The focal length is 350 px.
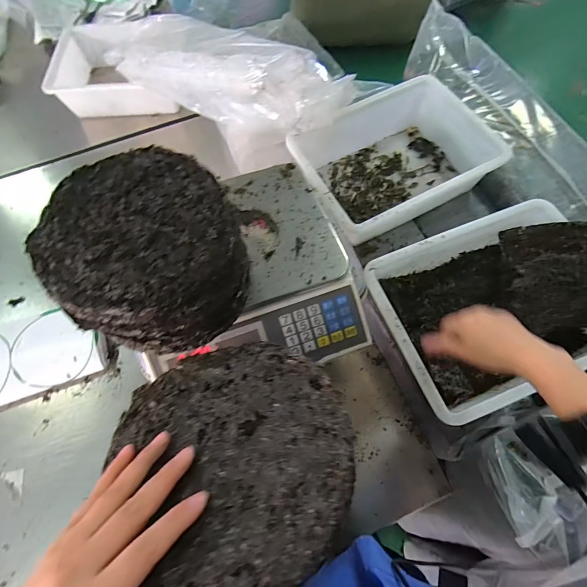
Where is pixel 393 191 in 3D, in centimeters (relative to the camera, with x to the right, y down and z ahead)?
(21.6, -21.9, 76.3)

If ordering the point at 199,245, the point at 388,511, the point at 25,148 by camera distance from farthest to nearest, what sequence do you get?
1. the point at 25,148
2. the point at 388,511
3. the point at 199,245

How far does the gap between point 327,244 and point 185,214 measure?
232mm

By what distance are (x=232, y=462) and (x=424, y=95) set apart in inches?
33.64

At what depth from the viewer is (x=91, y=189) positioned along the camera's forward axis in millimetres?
389

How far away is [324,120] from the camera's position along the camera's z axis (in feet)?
2.313

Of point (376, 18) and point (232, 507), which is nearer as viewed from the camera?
point (232, 507)

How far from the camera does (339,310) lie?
1.738 ft

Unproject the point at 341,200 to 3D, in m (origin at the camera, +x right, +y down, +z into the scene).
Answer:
(0.106, -0.204, 0.782)

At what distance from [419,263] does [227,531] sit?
54.1 centimetres

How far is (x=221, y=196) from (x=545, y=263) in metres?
0.527

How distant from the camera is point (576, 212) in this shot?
2.194 feet

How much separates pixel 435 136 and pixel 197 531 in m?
0.873

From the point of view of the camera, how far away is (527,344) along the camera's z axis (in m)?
0.381

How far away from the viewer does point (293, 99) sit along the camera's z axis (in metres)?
0.634

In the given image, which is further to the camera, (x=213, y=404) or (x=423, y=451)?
(x=423, y=451)

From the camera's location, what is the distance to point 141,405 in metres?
0.319

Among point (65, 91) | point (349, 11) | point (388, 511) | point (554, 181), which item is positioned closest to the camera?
point (388, 511)

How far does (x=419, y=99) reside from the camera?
2.651ft

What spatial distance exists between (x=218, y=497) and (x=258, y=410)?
66 millimetres

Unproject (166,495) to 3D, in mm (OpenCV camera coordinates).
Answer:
(-88, 141, 247)

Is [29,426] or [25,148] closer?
[29,426]

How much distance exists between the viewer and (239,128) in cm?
74.6
